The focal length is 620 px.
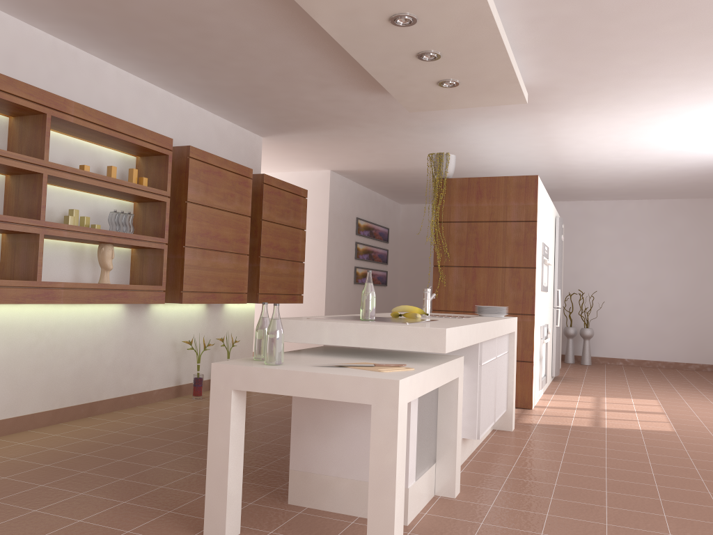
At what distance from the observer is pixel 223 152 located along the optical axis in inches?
225

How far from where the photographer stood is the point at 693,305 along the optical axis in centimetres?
898

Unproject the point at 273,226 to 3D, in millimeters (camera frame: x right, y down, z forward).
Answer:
(-786, -388, 5884)

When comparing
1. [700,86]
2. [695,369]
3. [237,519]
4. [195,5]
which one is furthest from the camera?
[695,369]

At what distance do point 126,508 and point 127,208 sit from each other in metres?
2.51

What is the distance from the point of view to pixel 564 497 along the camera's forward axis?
292cm

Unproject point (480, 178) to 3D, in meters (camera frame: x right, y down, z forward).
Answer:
(1.10, -0.79, 5.49)

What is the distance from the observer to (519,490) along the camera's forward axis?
9.81 ft

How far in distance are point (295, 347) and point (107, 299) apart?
4223 millimetres

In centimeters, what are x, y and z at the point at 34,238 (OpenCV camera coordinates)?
(-181, -16, 347)

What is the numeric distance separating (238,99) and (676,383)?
19.5ft

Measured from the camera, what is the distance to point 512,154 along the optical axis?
674 cm

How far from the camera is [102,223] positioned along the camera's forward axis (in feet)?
14.0

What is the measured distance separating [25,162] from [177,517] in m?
2.13

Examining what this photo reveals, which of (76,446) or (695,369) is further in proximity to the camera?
(695,369)

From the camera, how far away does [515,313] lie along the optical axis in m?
5.31

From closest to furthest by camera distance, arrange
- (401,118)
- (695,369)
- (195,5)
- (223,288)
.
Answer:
1. (195,5)
2. (223,288)
3. (401,118)
4. (695,369)

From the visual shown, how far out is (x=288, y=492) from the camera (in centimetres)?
268

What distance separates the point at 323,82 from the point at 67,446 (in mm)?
2997

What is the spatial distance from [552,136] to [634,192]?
3475 millimetres

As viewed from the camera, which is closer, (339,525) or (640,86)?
(339,525)

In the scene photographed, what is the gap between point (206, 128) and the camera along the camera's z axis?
5.48 meters

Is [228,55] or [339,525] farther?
[228,55]
